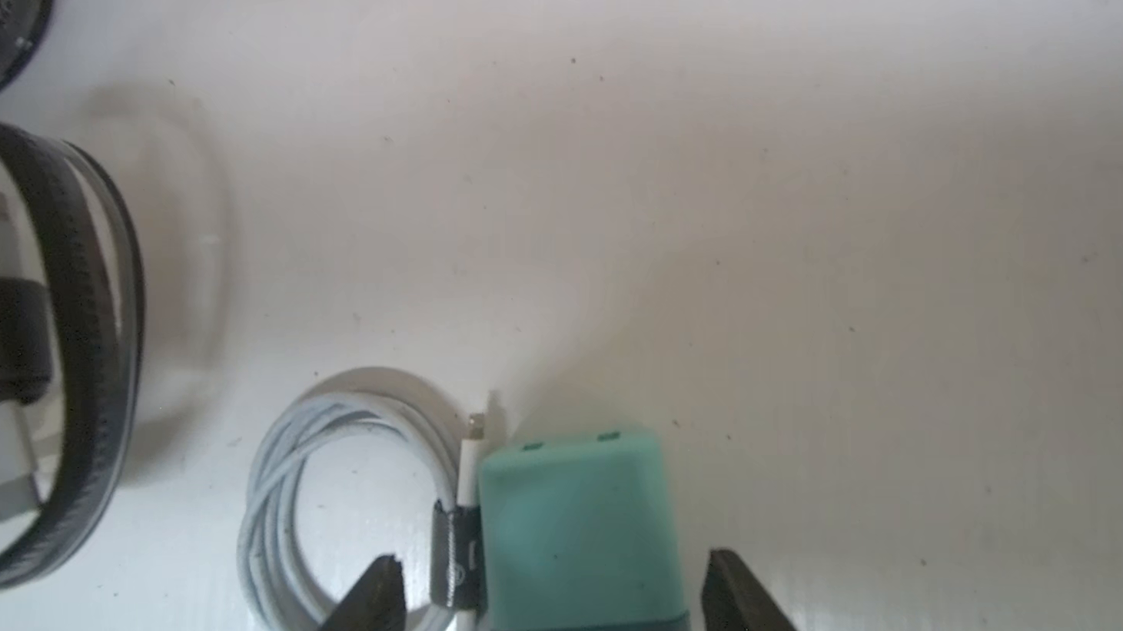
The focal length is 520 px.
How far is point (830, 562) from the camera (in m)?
0.122
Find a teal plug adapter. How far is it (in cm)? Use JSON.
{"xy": [589, 616], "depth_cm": 10.1}
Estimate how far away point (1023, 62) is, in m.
0.126
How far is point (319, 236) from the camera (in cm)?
14.9
